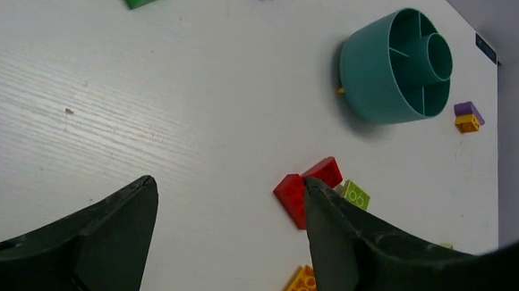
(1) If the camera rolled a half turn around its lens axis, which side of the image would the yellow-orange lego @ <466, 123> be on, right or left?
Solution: left
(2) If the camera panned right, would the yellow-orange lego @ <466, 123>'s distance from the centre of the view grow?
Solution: no
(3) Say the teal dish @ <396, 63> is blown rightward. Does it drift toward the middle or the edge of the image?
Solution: the edge
